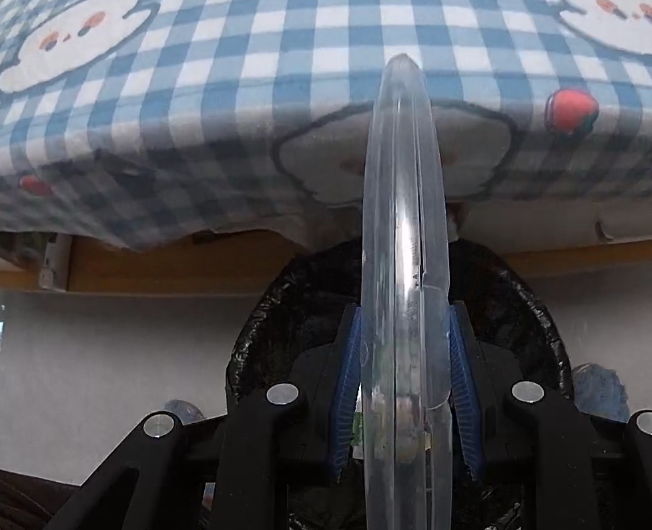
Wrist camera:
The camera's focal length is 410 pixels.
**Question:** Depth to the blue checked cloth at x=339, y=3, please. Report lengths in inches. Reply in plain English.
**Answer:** The distance between the lens and the blue checked cloth at x=339, y=3 is 6.5 inches.

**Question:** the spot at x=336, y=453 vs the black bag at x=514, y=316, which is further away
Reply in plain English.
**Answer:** Looking at the spot at x=336, y=453 and the black bag at x=514, y=316, the one further back is the black bag at x=514, y=316.

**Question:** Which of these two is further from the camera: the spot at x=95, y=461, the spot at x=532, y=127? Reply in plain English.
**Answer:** Of the spot at x=95, y=461 and the spot at x=532, y=127, the more distant from the viewpoint is the spot at x=95, y=461.

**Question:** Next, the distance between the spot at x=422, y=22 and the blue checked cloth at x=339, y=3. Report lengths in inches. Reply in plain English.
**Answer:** The blue checked cloth at x=339, y=3 lies at a distance from the spot at x=422, y=22 of about 1.6 inches.

